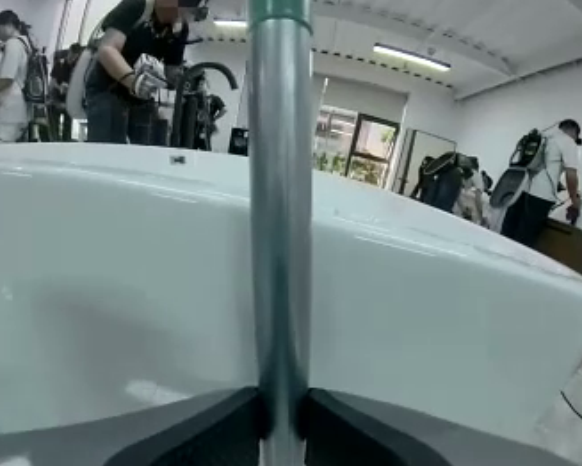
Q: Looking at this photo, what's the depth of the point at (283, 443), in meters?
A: Approx. 0.081 m.
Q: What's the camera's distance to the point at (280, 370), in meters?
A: Approx. 0.078 m.
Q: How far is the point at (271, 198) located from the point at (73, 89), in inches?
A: Approx. 66.9 in.
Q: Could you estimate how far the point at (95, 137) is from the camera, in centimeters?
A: Approx. 116.5 cm.
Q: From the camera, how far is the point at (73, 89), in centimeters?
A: Approx. 110.9 cm.
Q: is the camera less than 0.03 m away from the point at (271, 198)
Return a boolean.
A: False
